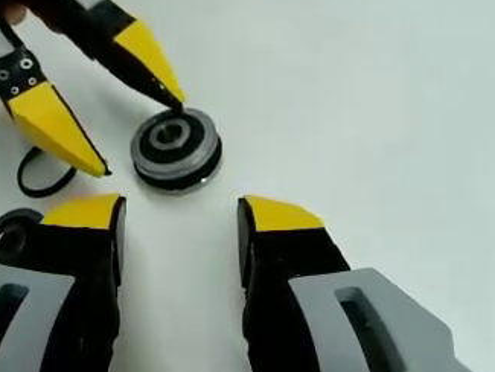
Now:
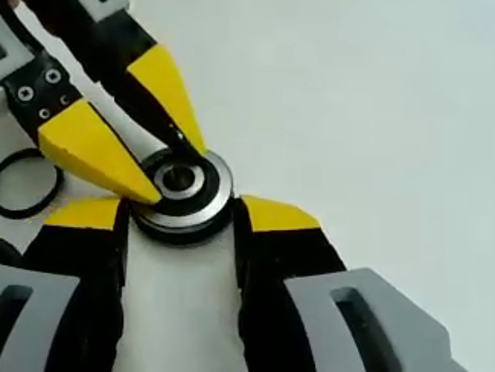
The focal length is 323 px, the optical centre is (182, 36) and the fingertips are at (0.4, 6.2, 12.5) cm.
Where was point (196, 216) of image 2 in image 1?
[186, 161]
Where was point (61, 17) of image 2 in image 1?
[60, 14]
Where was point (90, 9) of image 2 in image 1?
[81, 1]
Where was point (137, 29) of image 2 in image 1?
[120, 12]
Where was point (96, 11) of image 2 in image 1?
[86, 2]
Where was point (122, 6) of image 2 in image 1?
out of view
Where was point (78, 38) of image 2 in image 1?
[74, 28]
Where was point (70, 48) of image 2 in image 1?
[71, 38]
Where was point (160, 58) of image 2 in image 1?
[140, 30]
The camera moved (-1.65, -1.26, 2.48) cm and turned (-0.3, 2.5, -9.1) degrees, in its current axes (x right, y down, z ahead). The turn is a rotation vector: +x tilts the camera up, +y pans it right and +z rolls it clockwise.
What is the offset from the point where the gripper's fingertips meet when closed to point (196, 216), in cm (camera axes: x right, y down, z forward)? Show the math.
In image 1: (186, 161)
Lens distortion: too large to triangulate
Depth ≈ 10.4 cm
Right of the camera ≈ 0.5 cm
Down from the camera ≈ 6.5 cm
Offset = (right, down, depth) - fingertips = (0.5, 6.5, 10.4) - (0.4, 6.2, 12.5) = (0.1, 0.3, -2.1) cm
Between the fingers? yes
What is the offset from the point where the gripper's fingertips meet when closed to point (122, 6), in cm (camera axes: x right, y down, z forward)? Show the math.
In image 1: out of view, so can't triangulate
Depth ≈ 13.8 cm
Right of the camera = (x - centre x) × depth / focal length = (122 - 182) × 13.8 / 323 = -2.6 cm
Down from the camera = (y - centre y) × depth / focal length = (6 - 36) × 13.8 / 323 = -1.3 cm
Offset = (right, down, depth) - fingertips = (-2.6, -1.3, 13.8) - (0.4, 6.2, 12.5) = (-3.0, -7.5, 1.3) cm
Between the fingers? no
